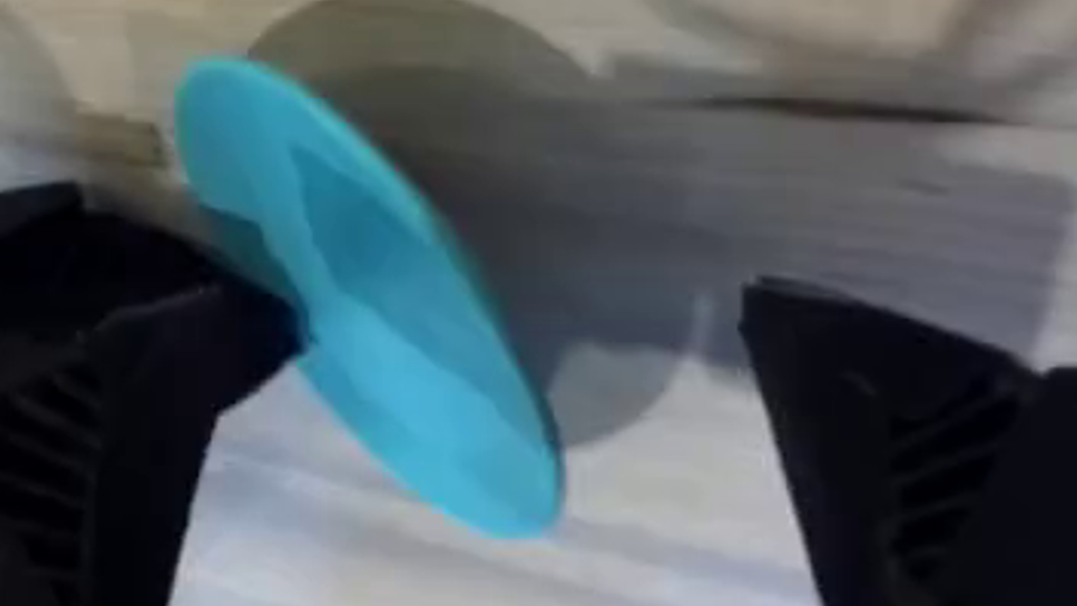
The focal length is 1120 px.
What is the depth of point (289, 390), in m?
0.291
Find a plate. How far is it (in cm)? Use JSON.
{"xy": [380, 332], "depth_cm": 24.6}
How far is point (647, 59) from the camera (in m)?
0.208
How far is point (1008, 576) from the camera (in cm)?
11.6
